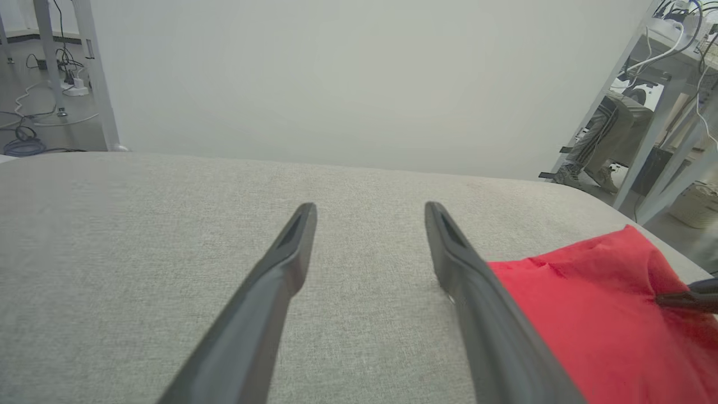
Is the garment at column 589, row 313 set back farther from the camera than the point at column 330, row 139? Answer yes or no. no
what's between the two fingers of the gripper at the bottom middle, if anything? there's nothing held between those two fingers.
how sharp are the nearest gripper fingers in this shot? a bit blurry
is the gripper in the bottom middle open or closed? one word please open
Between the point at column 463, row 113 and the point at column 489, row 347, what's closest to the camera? point at column 489, row 347
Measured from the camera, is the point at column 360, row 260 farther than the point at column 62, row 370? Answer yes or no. yes
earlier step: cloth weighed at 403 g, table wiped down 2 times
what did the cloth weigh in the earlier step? the cloth weighed 403 g.
